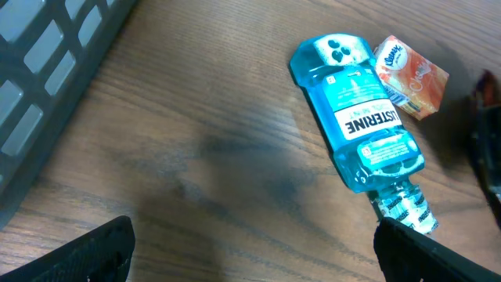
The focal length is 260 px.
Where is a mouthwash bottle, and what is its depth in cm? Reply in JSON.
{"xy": [376, 156], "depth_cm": 18.6}
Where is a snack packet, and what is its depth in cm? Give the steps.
Location: (412, 77)
Endpoints: (376, 58), (440, 101)
Span in the image = √((440 - 376)² + (101 - 58)²) = 77 px
Physical span ≈ 7.4 cm
Depth = focal length × physical span / span in the image = 260 × 7.4 / 77 = 25.0 cm
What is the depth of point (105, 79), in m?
0.20
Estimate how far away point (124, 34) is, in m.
0.21
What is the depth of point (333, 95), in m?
0.21
